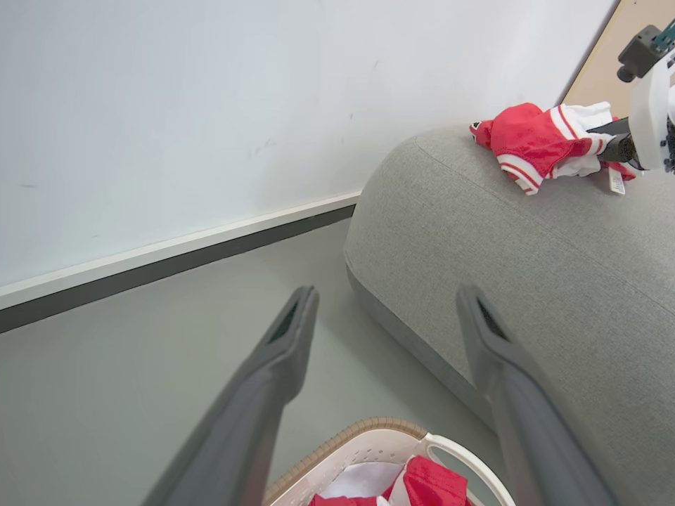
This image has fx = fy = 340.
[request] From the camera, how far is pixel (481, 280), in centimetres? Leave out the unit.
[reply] 38.1
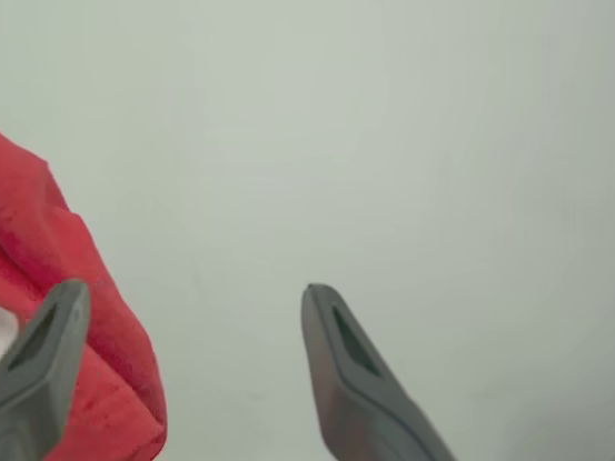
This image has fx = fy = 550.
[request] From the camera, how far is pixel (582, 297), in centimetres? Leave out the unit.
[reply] 64.6
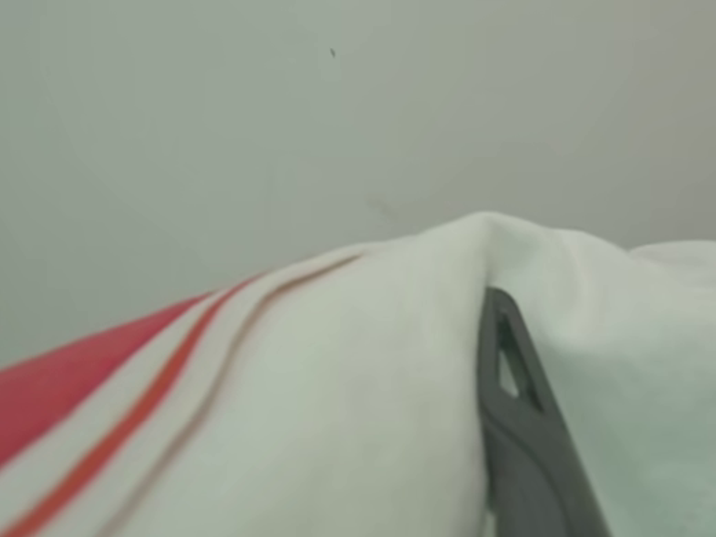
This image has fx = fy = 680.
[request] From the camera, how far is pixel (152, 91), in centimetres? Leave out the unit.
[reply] 66.2
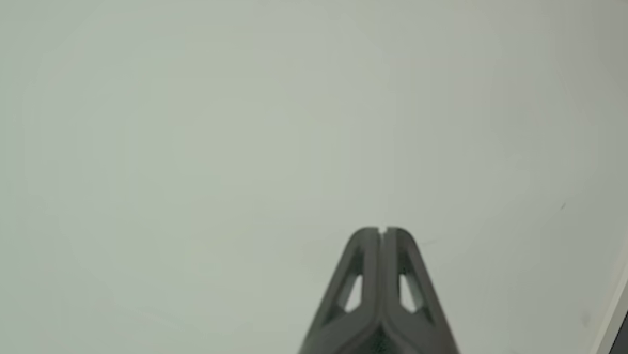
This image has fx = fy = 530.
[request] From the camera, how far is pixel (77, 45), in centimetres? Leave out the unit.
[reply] 63.6
